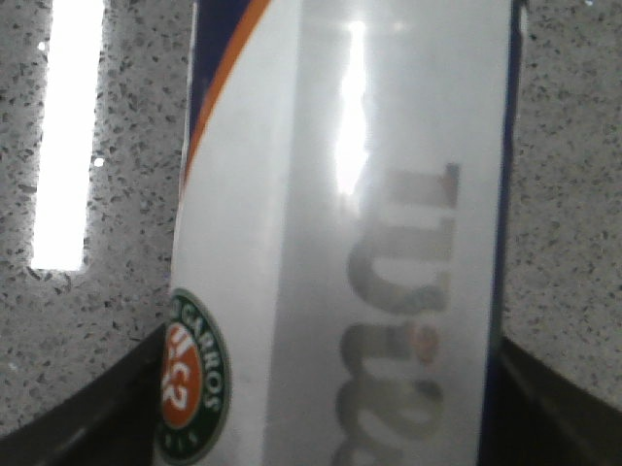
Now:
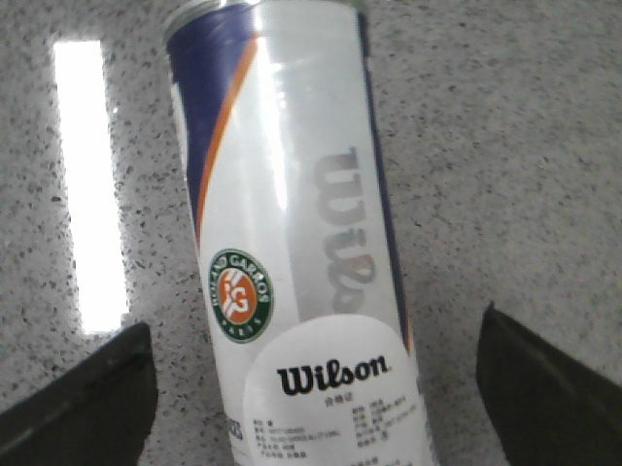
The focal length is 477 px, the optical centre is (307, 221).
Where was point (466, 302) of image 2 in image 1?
hidden
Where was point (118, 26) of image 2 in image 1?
out of view
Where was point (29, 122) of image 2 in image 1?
out of view
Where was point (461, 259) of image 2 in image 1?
hidden
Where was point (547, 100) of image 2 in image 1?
out of view
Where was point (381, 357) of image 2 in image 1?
out of view
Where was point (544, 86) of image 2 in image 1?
out of view
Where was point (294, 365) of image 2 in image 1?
out of view
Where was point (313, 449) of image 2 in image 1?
out of view
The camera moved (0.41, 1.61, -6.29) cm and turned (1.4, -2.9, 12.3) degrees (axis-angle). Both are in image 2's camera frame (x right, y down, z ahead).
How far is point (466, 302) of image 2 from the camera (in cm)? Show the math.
Same point in image 1: hidden, so can't triangulate
Estimated depth ≈ 23.6 cm
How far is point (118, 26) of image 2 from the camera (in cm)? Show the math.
Same point in image 1: out of view, so can't triangulate
Estimated depth ≈ 20.5 cm
